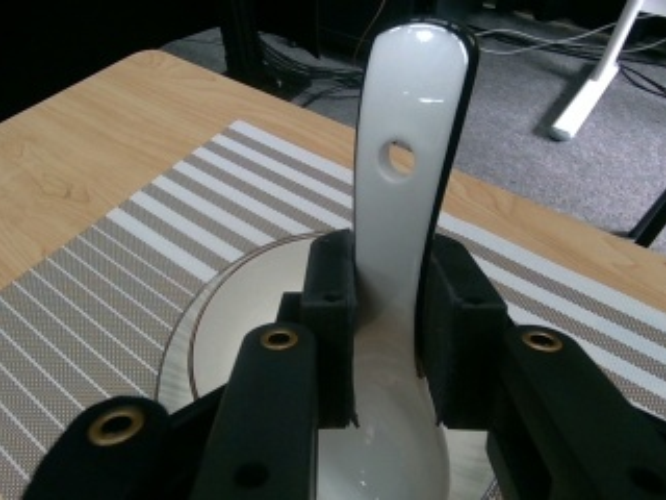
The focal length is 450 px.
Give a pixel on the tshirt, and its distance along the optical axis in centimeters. I can't find the tshirt in this picture.
